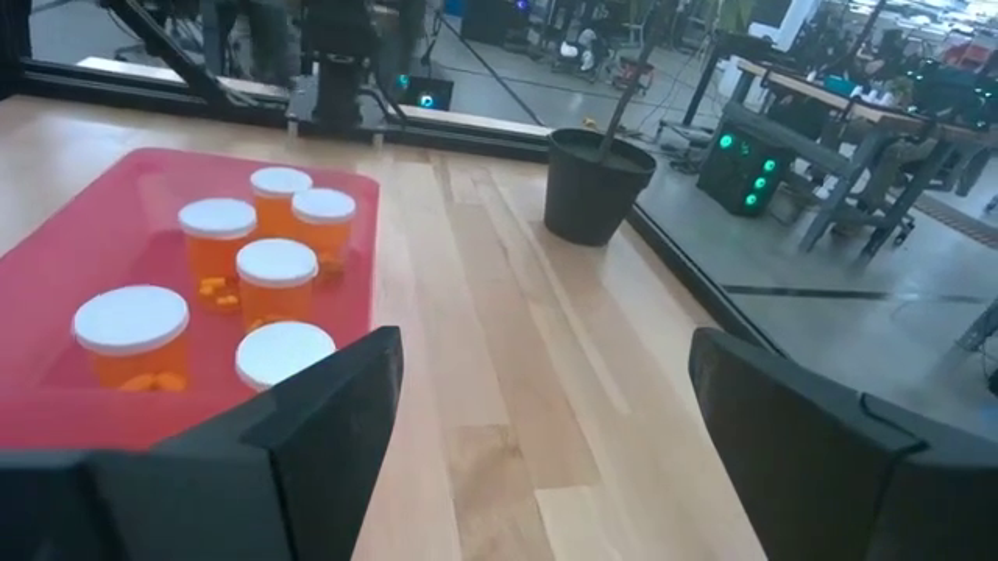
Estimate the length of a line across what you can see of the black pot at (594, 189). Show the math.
Actual size ~ 9.6 cm
Edges: (548, 176), (634, 203)
Size in the image = sqrt((634 - 548)**2 + (203 - 176)**2) = 90 px
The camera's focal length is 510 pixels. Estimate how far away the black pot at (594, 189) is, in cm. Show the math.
Depth = focal length * actual size / size in the image = 510 * 9.6 / 90 = 54.4 cm
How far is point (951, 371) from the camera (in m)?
2.153
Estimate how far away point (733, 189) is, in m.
3.171
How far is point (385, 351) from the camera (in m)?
0.094
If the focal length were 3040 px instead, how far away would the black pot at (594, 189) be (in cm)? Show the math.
Depth = focal length * actual size / size in the image = 3040 * 9.6 / 90 = 324.3 cm
